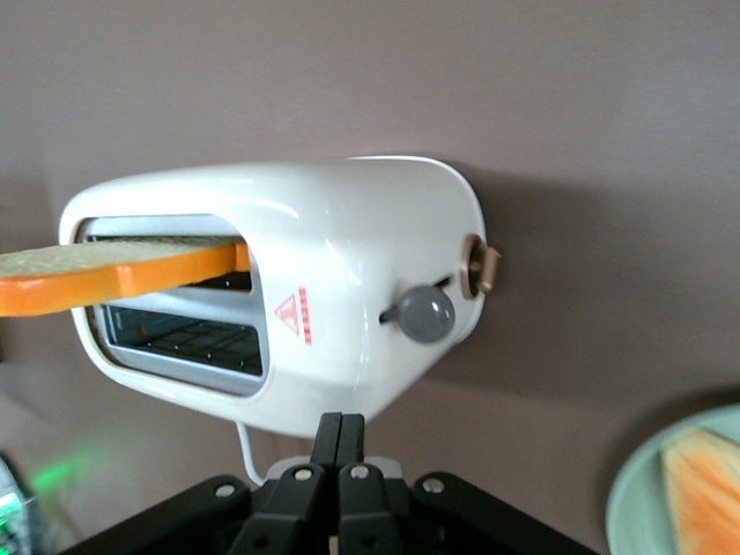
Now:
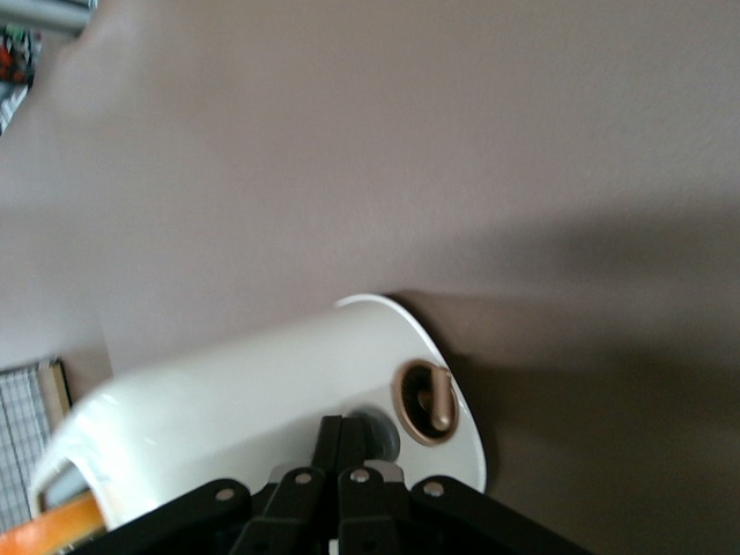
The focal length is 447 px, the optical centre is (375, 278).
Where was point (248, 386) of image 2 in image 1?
[386, 195]
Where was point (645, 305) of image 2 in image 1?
[666, 200]
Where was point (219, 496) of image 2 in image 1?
on the gripper
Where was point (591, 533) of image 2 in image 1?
[568, 364]
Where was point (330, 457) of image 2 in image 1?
on the gripper
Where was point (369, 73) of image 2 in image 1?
out of view
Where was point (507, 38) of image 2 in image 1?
out of view
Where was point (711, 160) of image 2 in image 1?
out of view
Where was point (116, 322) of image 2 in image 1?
[70, 151]
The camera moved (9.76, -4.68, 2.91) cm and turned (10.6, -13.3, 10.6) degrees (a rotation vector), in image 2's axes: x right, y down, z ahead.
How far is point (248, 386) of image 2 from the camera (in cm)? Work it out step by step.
In image 1: (386, 195)
Lens distortion: small
Corrected for the turn = (386, 195) rotated by (-10.6, 13.3, -10.6) degrees = (483, 267)
Shift in x = 483 - 248 = 235 px
Pixels from centre = 483 - 375 = 108 px
Depth = (focal length * move right - pixels from centre * move ahead) / shift = (447 * 9.76 - 108 * 2.91) / 235 = (4362.72 - 314.28) / 235 = 4048.44 / 235 = 17.2 cm
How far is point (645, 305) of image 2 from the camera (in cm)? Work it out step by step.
In image 1: (666, 200)
Lens distortion: small
Corrected for the turn = (666, 200) rotated by (-10.6, 13.3, -10.6) degrees = (814, 205)
Shift in x = 814 - 645 = 169 px
Pixels from centre = 814 - 375 = 439 px
Depth = (focal length * move right - pixels from centre * move ahead) / shift = (447 * 9.76 - 439 * 2.91) / 169 = (4362.72 - 1277.49) / 169 = 3085.23 / 169 = 18.3 cm
